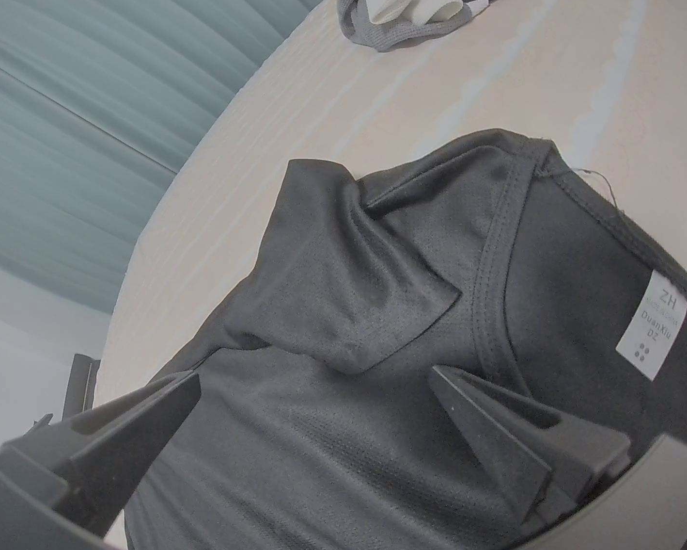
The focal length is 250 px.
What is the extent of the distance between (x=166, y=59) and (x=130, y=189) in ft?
2.654

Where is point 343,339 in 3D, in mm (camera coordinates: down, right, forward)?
(32, 0, 124)

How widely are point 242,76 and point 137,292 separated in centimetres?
117.5

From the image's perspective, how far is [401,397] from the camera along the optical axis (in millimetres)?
102

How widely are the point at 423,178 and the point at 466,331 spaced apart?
74 millimetres

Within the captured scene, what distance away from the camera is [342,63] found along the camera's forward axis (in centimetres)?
26.3

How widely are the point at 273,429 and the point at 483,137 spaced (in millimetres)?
194

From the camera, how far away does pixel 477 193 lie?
10.9cm

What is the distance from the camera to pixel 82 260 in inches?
50.83

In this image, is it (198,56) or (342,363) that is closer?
(342,363)

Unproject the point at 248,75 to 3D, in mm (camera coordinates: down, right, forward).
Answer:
(-1031, -468, 999)

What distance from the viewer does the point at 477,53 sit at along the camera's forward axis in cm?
13.6

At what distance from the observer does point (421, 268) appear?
0.113m

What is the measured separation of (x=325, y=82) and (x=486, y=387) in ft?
1.151

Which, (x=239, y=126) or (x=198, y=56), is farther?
(x=198, y=56)

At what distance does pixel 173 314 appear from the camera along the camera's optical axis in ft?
0.969

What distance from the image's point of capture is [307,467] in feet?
0.362

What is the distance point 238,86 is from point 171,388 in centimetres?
147.1

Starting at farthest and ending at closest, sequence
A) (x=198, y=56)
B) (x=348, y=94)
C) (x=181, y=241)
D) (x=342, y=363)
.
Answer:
(x=198, y=56) > (x=181, y=241) > (x=348, y=94) > (x=342, y=363)

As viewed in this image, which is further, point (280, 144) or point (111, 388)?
point (111, 388)

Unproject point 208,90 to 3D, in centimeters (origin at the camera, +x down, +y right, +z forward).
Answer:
(-95.0, -68.0, 97.0)

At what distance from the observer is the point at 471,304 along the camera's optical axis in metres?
0.098

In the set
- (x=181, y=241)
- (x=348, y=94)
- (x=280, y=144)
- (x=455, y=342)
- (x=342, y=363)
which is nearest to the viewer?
(x=455, y=342)
